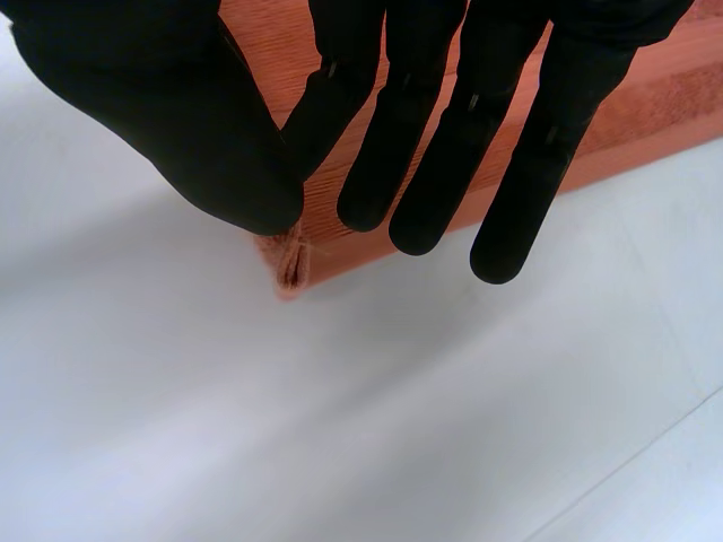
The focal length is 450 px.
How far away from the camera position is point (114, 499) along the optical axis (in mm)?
190
